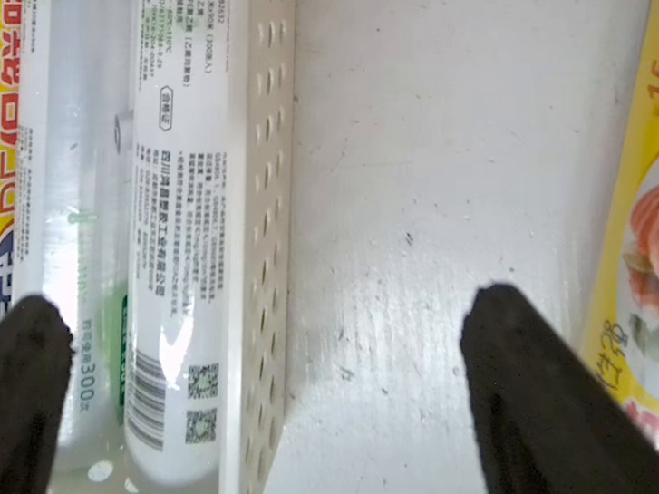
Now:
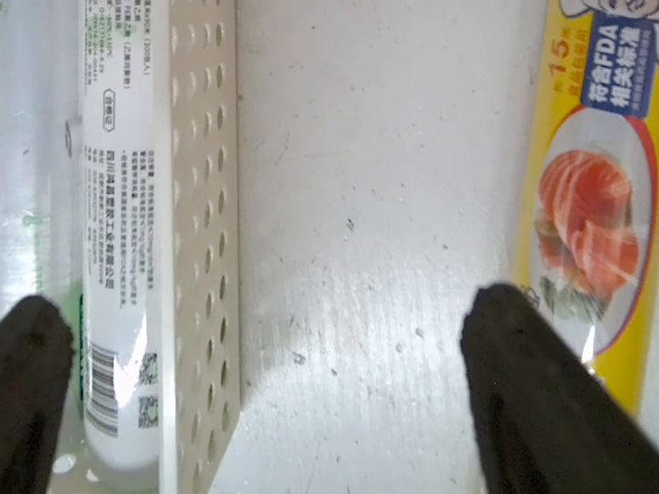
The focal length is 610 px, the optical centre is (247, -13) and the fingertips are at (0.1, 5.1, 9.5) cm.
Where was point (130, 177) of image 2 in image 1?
[186, 180]
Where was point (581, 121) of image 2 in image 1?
out of view
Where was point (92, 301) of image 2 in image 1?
[138, 307]
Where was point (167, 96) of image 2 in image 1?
[244, 99]
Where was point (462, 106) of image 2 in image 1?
[539, 123]
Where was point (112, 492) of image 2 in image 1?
out of view
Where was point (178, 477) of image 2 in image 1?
out of view
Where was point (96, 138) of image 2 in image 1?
[150, 136]
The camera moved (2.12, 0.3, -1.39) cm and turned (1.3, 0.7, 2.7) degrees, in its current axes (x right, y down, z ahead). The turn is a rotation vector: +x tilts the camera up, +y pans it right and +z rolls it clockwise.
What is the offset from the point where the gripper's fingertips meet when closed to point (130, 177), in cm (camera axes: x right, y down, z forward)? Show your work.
Match in image 1: (186, 180)
Lens distortion: small
Corrected for the turn = (186, 180) rotated by (-1.3, -0.7, -2.7) degrees = (188, 198)
Disparity in x = 188 - 130 = 58 px
Pixels from centre = 188 - 247 = -59 px
Depth = (focal length × move right - pixels from centre × move ahead) / disparity = (610 × 2.12 - (-59) × (-1.39)) / 58 = (1293.2 - 82.01) / 58 = 1211.19 / 58 = 20.9 cm
Right of the camera ≈ -4.0 cm
Down from the camera ≈ 6.1 cm
Offset = (right, down, depth) - fingertips = (-4.0, 6.1, 20.9) - (0.1, 5.1, 9.5) = (-4.1, 1.0, 11.4) cm
If I closed now, would that point be between the fingertips? no
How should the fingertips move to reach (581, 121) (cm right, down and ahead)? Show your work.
Match in image 1: out of view, so can't triangulate
Estimated depth ≈ 18.6 cm
Right of the camera ≈ 10.2 cm
Down from the camera ≈ 3.8 cm
Offset = (right, down, depth) - fingertips = (10.2, 3.8, 18.6) - (0.1, 5.1, 9.5) = (10.1, -1.3, 9.1) cm
If I closed now, would that point be between the fingertips? no
